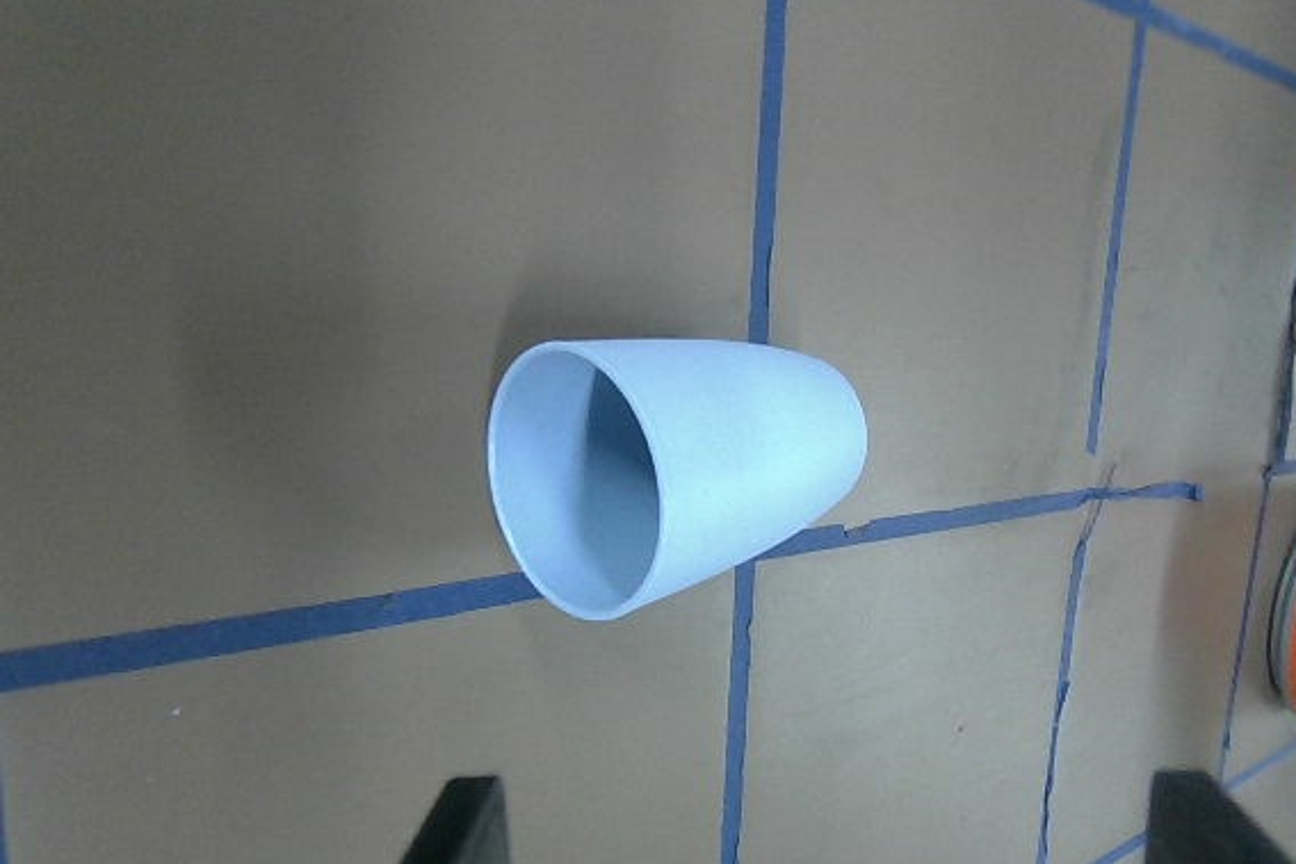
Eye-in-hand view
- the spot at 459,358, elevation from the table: 0 inches
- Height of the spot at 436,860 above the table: 7 inches
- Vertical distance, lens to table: 12 inches
